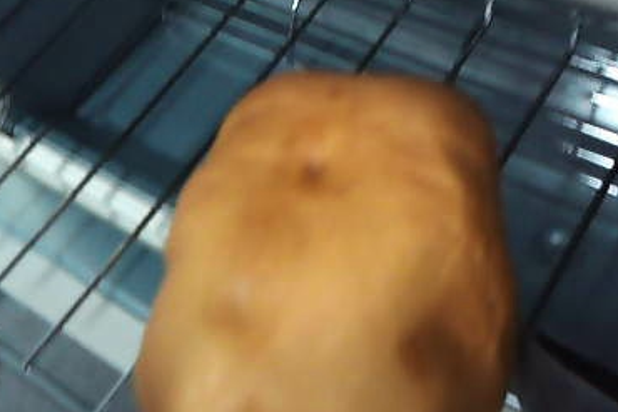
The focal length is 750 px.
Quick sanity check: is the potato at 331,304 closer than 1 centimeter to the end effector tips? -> no
